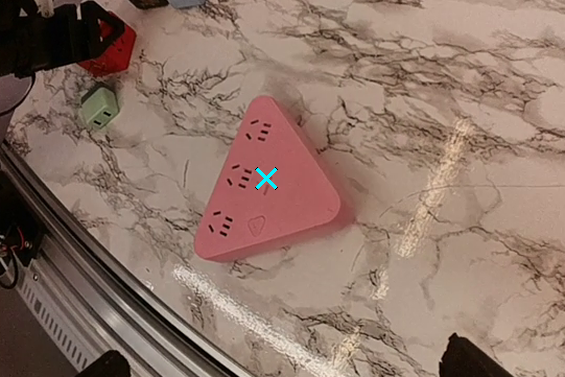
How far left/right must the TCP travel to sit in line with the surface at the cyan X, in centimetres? Left: 0.9 cm.
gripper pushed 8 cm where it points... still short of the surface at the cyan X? Yes.
